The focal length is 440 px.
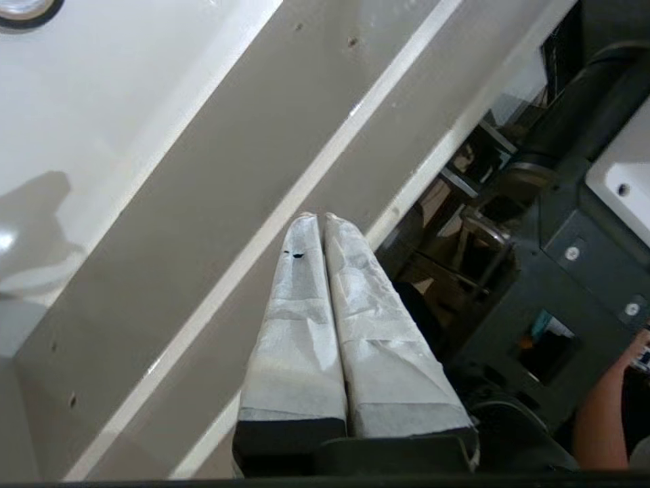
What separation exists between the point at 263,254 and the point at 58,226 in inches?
7.55

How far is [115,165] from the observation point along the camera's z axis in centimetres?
34.9

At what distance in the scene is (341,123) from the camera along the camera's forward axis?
287mm

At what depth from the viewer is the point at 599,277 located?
42.5cm

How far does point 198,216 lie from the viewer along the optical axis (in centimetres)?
31.6

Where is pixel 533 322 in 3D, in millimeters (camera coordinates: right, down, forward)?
(186, 71, 416)

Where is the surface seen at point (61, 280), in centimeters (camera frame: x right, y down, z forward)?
(-23.0, 3.2, 36.4)

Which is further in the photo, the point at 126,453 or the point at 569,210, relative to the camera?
the point at 569,210

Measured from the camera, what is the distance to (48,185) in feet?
1.066

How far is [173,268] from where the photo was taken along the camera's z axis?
0.308 m

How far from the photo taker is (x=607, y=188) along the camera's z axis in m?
0.406

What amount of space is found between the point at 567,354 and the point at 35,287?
0.484 meters

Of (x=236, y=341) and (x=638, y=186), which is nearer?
(x=236, y=341)

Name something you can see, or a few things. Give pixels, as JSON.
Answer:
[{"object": "tape roll", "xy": [13, 5]}]

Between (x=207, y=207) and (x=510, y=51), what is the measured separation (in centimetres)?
21.2

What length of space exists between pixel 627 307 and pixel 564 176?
13.5cm

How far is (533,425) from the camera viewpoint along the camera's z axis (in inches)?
15.30
